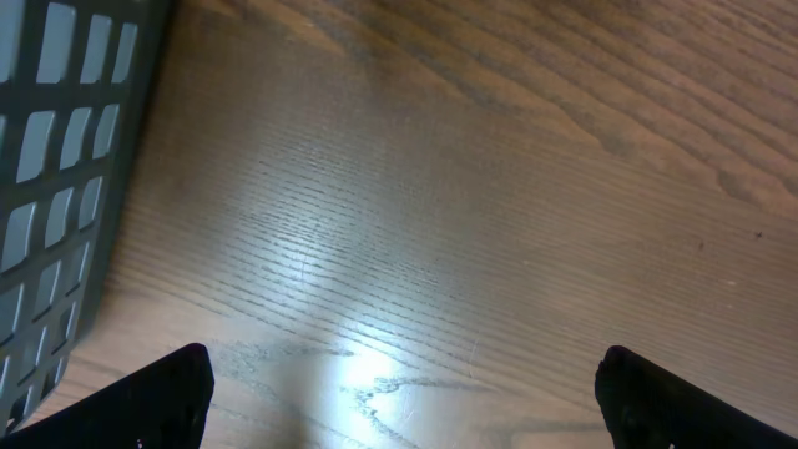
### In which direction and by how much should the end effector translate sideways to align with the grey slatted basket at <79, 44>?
Estimate: 11.5 centimetres to the left.

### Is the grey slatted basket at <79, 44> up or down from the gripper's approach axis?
Move up.

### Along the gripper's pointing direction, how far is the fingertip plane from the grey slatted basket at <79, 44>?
8.6 centimetres from the fingertips.

